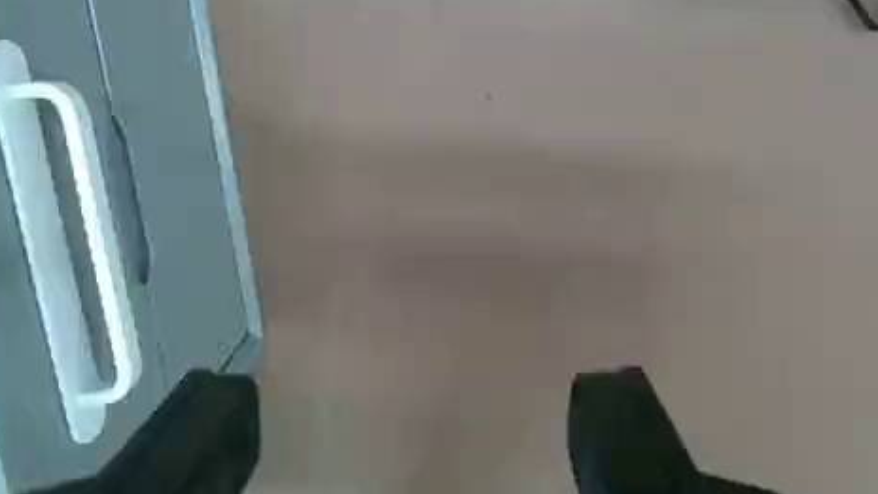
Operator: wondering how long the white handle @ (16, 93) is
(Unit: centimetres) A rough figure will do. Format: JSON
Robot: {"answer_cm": 17}
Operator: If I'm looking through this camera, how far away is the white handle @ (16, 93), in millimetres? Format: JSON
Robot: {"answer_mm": 341}
